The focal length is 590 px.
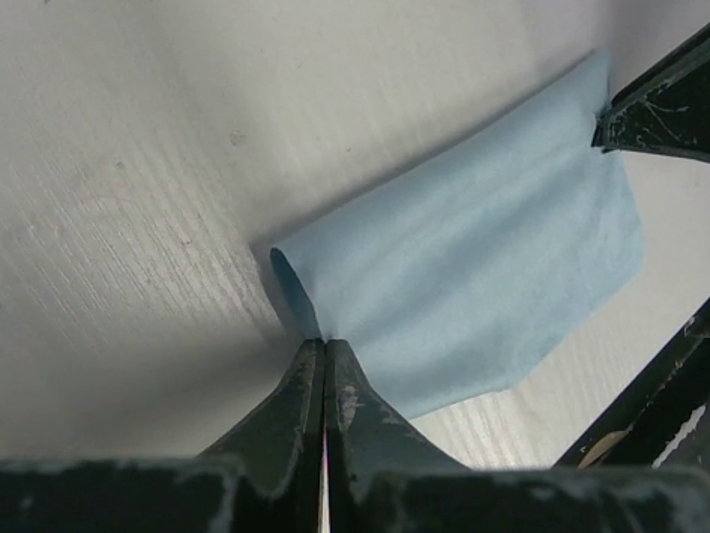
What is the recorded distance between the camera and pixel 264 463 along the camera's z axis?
0.07 m

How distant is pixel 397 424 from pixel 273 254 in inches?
2.55

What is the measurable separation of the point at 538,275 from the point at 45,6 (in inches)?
6.12

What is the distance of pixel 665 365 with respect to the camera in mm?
258

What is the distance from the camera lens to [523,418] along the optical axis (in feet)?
0.66

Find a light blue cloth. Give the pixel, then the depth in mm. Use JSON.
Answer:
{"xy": [475, 278], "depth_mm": 178}

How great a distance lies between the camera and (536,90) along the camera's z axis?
0.19 metres

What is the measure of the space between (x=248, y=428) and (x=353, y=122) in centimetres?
9.1

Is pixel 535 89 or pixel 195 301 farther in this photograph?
pixel 535 89

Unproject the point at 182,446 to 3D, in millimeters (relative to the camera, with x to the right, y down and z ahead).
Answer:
(-40, 42, 134)

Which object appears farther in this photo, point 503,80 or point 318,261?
point 503,80

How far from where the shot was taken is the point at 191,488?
3.2 cm

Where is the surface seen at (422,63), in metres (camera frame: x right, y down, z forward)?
(0.019, -0.056, 0.164)

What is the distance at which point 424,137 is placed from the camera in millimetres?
166

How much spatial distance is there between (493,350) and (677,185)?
0.12 metres

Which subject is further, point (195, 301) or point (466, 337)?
point (466, 337)

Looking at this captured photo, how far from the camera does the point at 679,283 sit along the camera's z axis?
24.8cm

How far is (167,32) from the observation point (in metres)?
0.12
